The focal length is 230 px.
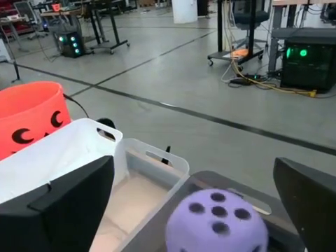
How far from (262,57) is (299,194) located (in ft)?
12.203

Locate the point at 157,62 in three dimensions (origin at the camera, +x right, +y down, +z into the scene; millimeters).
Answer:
(-178, -1045, 3776)

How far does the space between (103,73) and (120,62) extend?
551mm

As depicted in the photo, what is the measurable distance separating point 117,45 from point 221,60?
7.398 feet

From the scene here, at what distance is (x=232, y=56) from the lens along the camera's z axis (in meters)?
3.184

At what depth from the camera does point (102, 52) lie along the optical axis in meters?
4.642

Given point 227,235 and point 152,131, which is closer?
point 227,235

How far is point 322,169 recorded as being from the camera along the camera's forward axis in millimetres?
1457

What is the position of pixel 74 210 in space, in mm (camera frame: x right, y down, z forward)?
(-30, 27, 74)

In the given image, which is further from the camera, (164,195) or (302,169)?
(164,195)

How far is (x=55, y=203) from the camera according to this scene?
64mm

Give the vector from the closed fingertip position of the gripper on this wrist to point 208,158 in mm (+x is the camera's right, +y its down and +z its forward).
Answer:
(286, 223, 1580)

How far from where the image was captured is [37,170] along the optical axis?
0.409 metres

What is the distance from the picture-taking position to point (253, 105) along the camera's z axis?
2.248m

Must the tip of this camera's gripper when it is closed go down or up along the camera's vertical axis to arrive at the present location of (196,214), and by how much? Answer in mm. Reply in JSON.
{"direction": "down", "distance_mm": 74}

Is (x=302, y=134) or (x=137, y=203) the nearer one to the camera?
(x=137, y=203)

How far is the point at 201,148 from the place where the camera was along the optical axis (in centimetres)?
179.5

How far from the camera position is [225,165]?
5.258 ft

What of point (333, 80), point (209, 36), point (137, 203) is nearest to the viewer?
point (137, 203)

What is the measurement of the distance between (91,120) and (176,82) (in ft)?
8.509

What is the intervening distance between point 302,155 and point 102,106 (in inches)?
79.81

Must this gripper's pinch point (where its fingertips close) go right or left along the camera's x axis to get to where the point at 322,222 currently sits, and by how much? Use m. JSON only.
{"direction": "right", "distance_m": 0.039}

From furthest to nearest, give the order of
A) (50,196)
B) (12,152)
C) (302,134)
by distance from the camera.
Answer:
(302,134) → (12,152) → (50,196)

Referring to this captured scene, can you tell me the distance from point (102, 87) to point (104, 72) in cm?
58.3

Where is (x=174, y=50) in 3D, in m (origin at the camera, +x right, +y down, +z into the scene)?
(0.111, -1.391, 4.221)

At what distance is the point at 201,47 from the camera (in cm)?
420.6

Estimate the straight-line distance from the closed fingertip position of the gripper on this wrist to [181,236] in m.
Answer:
0.154
